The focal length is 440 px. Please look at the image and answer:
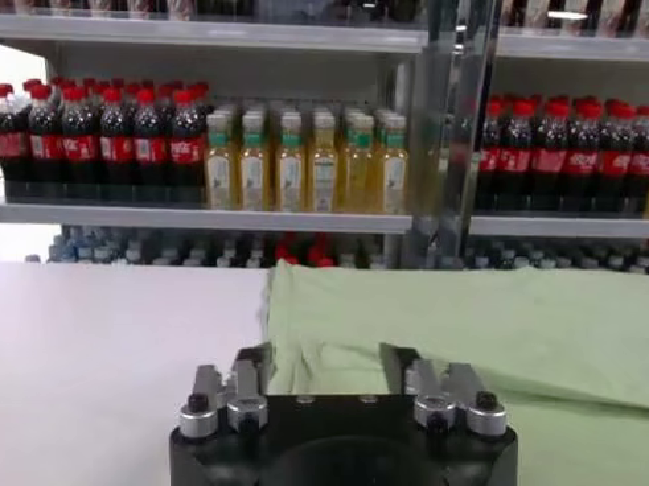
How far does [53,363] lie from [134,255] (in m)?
0.77

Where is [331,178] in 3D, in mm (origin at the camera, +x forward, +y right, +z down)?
(905, 12, -132)

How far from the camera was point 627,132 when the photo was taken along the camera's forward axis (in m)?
0.93

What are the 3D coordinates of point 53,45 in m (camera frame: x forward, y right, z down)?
(1.061, -0.683, -0.497)

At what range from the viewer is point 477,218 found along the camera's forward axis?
930 millimetres

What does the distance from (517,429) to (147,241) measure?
39.94 inches

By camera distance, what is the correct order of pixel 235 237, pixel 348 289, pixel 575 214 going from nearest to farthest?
pixel 348 289
pixel 575 214
pixel 235 237

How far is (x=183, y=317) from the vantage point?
1.134ft

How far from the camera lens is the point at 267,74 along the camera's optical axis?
115.5 cm

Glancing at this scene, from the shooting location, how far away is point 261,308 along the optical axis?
0.37m

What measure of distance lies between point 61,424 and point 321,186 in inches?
28.52

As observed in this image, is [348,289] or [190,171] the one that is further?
[190,171]

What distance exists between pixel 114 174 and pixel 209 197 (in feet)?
0.65

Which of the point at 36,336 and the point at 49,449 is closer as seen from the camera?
the point at 49,449

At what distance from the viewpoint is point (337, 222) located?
0.91m

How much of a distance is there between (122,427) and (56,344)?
0.356 ft

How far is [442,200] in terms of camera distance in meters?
0.82

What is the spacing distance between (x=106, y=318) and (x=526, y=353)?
12.74 inches

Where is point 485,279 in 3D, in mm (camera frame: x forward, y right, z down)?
(449, 162, 37)

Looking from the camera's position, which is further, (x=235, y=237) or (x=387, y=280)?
(x=235, y=237)

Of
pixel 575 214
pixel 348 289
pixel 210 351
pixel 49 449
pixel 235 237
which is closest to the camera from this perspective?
pixel 49 449

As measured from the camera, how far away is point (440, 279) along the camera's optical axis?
44.2cm

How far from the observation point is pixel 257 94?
3.844ft
